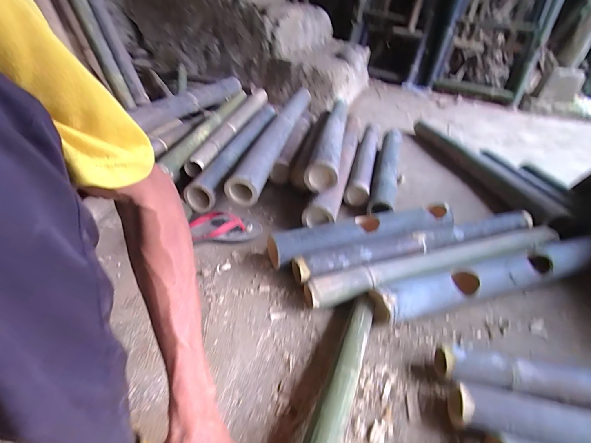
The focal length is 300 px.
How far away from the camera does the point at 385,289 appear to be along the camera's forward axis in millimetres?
548

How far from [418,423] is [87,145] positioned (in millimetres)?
522

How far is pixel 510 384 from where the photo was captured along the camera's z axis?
42.7 centimetres

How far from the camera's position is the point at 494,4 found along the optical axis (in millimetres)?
1384

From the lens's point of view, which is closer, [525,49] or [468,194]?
[468,194]

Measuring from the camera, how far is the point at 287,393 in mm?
454

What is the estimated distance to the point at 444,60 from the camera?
5.540ft

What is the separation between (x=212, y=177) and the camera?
739 millimetres

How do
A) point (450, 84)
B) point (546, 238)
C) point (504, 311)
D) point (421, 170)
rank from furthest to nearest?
point (450, 84), point (421, 170), point (546, 238), point (504, 311)

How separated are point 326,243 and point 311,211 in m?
0.109

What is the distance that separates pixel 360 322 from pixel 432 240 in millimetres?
283

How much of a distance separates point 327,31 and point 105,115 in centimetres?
229.8

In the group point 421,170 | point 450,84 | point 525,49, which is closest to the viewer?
point 421,170

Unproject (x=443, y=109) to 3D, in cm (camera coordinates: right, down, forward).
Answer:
(84.6, -64.3, 171.8)

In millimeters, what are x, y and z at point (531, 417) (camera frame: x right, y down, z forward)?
(310, 258, 394)

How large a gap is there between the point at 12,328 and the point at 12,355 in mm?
12

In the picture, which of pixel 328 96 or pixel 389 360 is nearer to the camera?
pixel 389 360

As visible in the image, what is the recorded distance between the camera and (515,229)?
707mm

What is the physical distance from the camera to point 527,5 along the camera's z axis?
1428 mm

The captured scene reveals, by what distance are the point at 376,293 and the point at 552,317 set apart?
1.147ft

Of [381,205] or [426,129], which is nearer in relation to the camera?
[381,205]

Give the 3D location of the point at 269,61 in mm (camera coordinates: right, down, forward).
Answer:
(-140, -882, 1649)

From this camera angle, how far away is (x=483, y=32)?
1.525 metres
